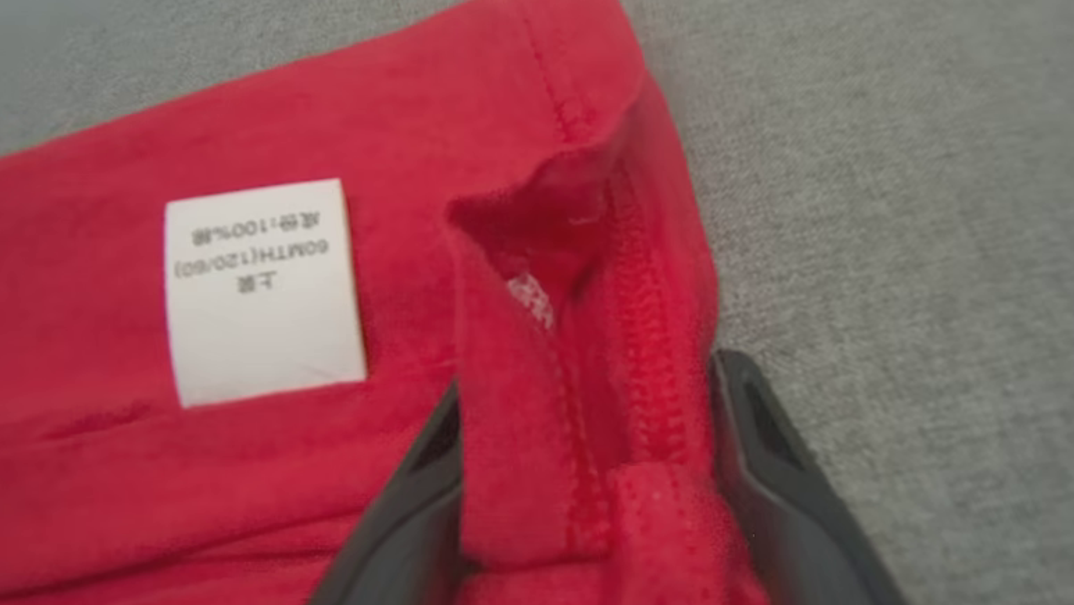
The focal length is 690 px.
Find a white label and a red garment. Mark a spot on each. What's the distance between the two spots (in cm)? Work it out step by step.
White label: pixel (260, 281), depth ≈ 10.5 cm
Red garment: pixel (70, 534), depth ≈ 10.0 cm
Difference across the image ≈ 4.6 cm
Depth difference = 10.5 − 10.0 = 0.5 cm
Total distance = √(difference across the image² + depth difference²) = √(4.6² + 0.5²) = 4.6 cm
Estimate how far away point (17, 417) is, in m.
0.108
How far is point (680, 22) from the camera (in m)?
0.145
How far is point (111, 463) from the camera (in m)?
0.103
